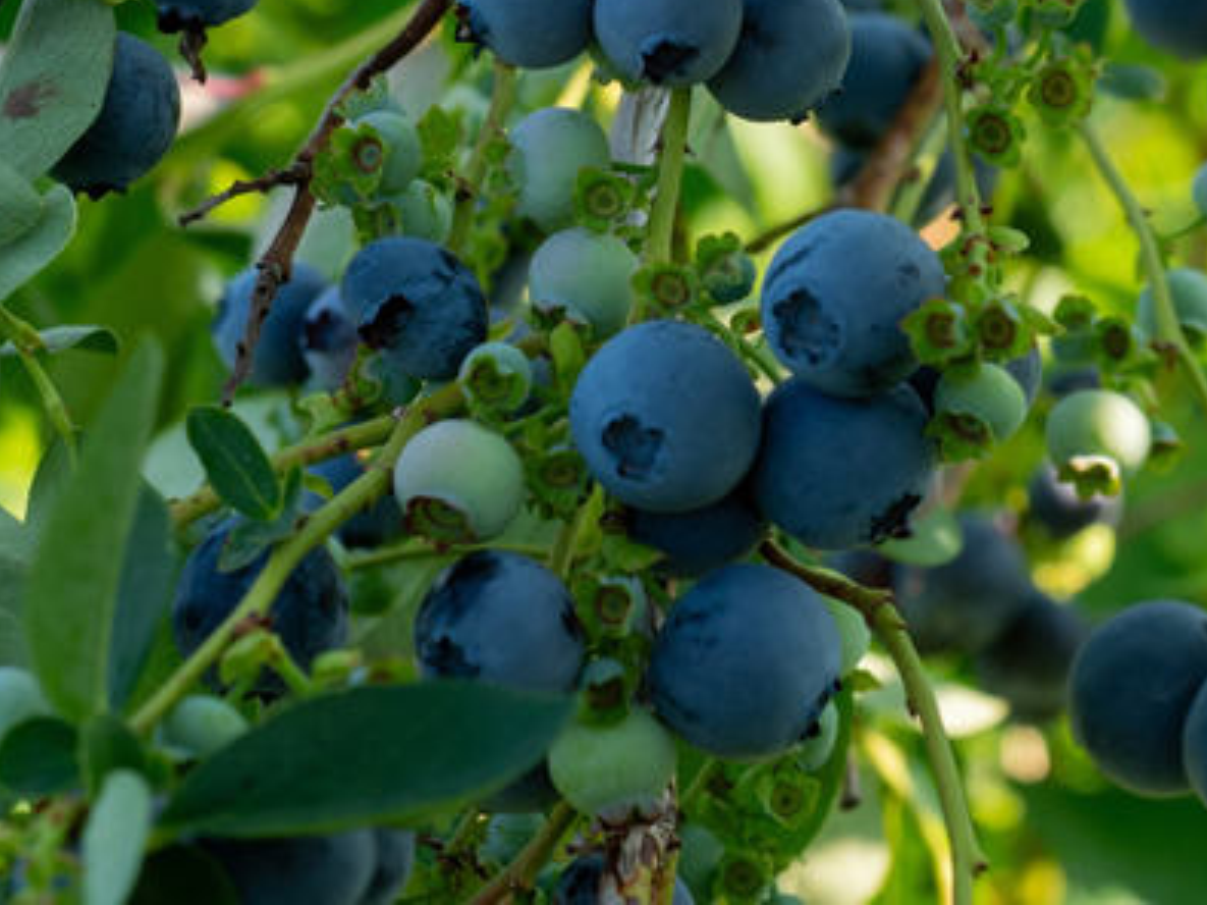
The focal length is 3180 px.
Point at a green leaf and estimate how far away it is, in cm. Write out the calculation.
Location: (368, 759)
Opposite edges: (166, 808), (572, 707)
Size in the image = √((572 - 166)² + (808 - 707)²) = 418 px
Physical size ≈ 3.0 cm
Distance from the camera = focal length · physical size / size in the image = 3180 · 3.0 / 418 = 22.8 cm
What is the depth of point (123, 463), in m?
0.232
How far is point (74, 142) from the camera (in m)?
0.297
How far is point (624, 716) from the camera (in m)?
0.264
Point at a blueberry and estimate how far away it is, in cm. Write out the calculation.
Location: (744, 664)
Opposite edges: (686, 744), (805, 585)
Size in the image = √((805 - 686)² + (744 - 585)²) = 199 px
Physical size ≈ 1.6 cm
Distance from the camera = focal length · physical size / size in the image = 3180 · 1.6 / 199 = 25.6 cm
